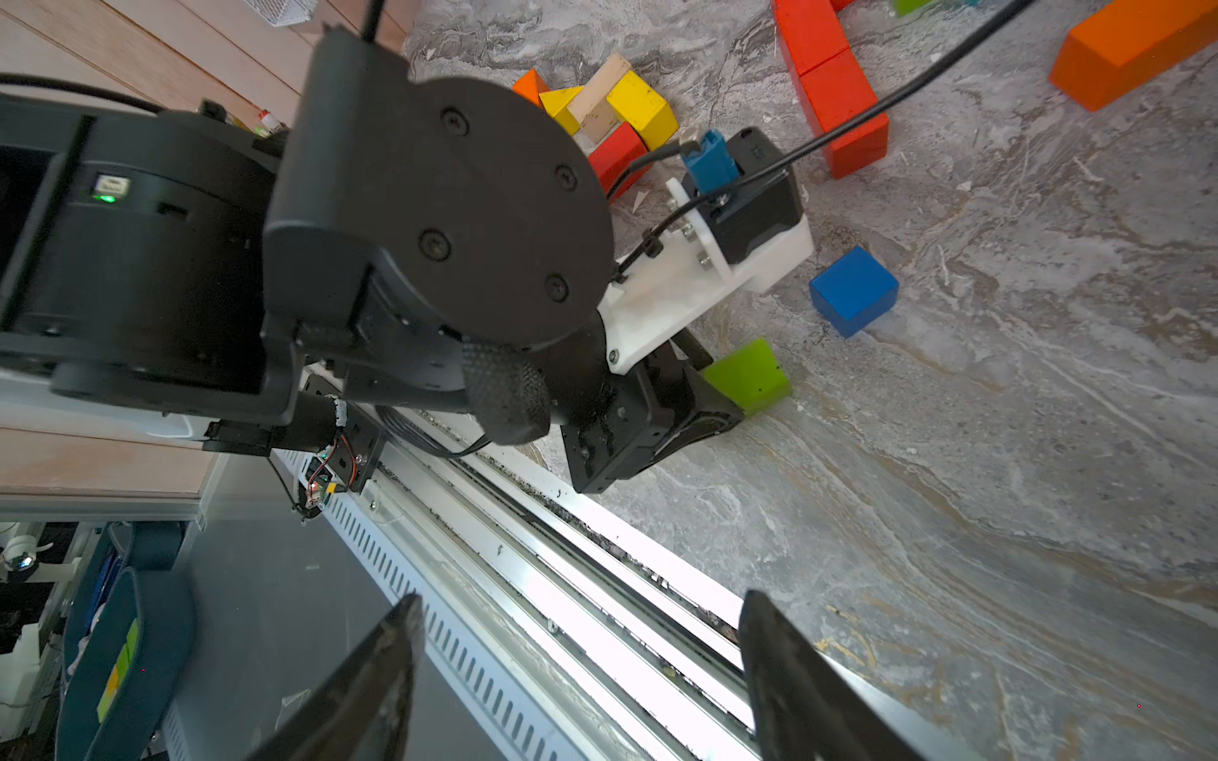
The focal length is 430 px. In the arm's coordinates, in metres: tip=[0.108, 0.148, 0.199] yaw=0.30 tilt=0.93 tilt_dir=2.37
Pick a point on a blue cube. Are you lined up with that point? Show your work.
Blue cube: pixel (856, 286)
Spot straight below the gripper: (762, 561)
Offset right in the image: about 0.069 m
Offset up in the image: about 0.131 m
Image right, in the arm's axes = (cos(yaw), sin(yaw)) = (cos(0.30), sin(0.30)) = (0.955, 0.296)
Image up, in the arm's axes = (-sin(yaw), cos(yaw)) = (-0.296, 0.955)
Move = offset right * image right + offset up * image up = 0.069 * (0.955, 0.296) + 0.131 * (-0.296, 0.955) = (0.027, 0.146) m
Target = tip + move = (0.108, 0.148) + (0.027, 0.146) = (0.135, 0.294) m
Length of the move = sqrt(0.027^2 + 0.146^2) = 0.148 m
Lined up (within 0.02 m)? 0.148 >= 0.02, so no
